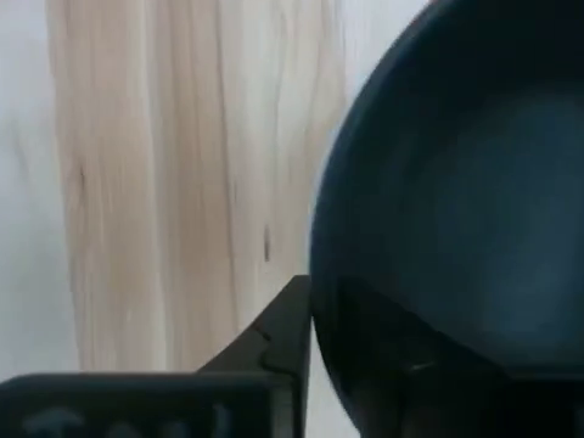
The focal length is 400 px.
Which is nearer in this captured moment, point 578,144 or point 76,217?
point 578,144

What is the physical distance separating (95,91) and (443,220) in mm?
154

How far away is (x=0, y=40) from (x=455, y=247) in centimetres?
20.5

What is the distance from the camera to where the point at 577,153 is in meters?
0.119

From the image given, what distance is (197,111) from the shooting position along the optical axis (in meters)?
0.174

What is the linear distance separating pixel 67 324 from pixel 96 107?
0.333 ft

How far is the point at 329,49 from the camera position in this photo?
172 millimetres

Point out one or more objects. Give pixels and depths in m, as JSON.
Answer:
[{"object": "black bowl", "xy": [501, 207], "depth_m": 0.120}]

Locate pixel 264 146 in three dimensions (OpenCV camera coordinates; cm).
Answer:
(-1.2, -3.2, 17.6)

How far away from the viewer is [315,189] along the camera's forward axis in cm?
17.8

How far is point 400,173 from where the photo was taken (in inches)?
4.50

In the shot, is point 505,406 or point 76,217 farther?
point 76,217

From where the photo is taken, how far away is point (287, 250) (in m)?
0.180

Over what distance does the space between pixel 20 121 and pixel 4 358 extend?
112mm

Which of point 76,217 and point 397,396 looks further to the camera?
point 76,217

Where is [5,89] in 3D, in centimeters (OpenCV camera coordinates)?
(-12.8, -5.8, 17.3)

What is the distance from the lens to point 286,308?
8.1cm

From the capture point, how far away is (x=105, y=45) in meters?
0.172
